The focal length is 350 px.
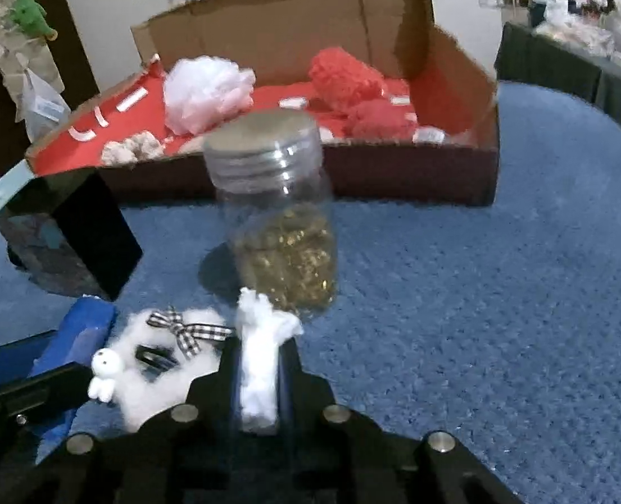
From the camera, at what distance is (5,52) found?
2.482 feet

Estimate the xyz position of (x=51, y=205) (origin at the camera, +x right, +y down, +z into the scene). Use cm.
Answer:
(-11.7, -2.3, 12.4)

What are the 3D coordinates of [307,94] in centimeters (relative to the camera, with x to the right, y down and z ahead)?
(0.1, -17.5, 35.5)

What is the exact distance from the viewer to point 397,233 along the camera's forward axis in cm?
17.5

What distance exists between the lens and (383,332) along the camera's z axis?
13.4cm

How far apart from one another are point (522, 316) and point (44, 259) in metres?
0.240

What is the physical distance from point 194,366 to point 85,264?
0.082 meters

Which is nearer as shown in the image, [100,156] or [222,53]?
[100,156]

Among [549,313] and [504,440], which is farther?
[549,313]

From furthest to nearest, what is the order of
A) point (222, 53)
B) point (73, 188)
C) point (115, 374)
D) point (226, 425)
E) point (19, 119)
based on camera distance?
point (19, 119), point (222, 53), point (73, 188), point (115, 374), point (226, 425)

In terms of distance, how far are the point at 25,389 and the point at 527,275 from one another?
0.736 feet

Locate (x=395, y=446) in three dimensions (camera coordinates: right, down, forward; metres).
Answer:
(0.022, 0.046, 0.071)

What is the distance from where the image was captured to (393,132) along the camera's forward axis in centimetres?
20.7

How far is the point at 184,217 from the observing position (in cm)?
21.0

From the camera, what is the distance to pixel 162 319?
0.432 ft

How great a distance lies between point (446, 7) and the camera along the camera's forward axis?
937 millimetres

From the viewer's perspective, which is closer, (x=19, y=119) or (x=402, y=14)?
(x=402, y=14)

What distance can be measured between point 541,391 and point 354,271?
0.327ft

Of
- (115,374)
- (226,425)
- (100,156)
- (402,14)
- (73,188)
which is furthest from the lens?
(402,14)

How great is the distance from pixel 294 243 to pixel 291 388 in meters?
0.050

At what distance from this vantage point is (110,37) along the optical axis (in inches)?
46.26

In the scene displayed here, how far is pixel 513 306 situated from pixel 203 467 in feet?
0.444

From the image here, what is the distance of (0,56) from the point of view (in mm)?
740
